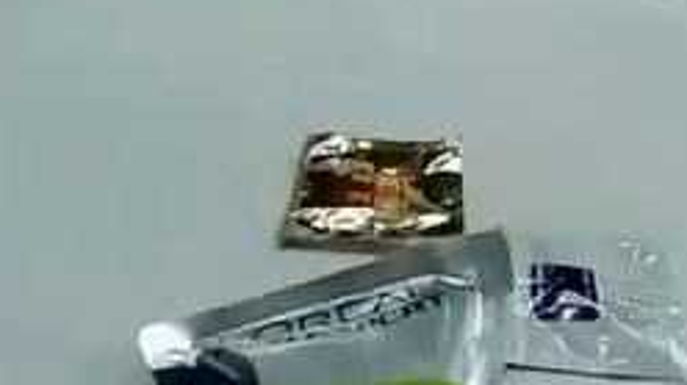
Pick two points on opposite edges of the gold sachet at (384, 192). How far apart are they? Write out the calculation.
Actual span ≈ 6.6 cm
Edge pixels: (292, 192), (464, 192)
Apparent span = 464 - 292 = 172 px
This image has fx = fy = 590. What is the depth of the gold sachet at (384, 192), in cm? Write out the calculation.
Distance = focal length · actual span / apparent span = 590 · 6.6 / 172 = 22.6 cm
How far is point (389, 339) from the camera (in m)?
0.139
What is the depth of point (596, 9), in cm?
37.9
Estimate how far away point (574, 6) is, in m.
0.376
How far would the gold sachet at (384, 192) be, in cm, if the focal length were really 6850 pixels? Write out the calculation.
Distance = focal length · actual span / apparent span = 6850 · 6.6 / 172 = 262.8 cm
